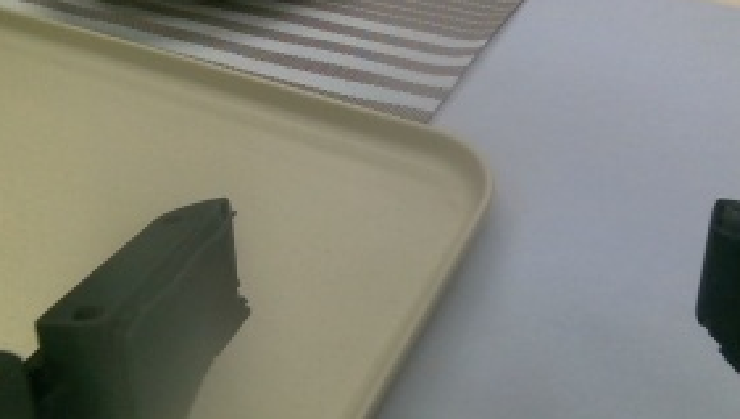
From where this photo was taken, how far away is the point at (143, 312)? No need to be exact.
About 3 in
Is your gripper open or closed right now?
My gripper is open, with its two fingers wide apart.
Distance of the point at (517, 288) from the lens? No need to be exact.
About 7 in
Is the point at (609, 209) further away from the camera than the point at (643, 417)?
Yes
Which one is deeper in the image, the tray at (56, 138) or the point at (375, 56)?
The point at (375, 56)
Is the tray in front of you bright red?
No, it's beige.
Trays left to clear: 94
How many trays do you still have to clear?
I still have 94 trays to clear.
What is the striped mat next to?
The tray.
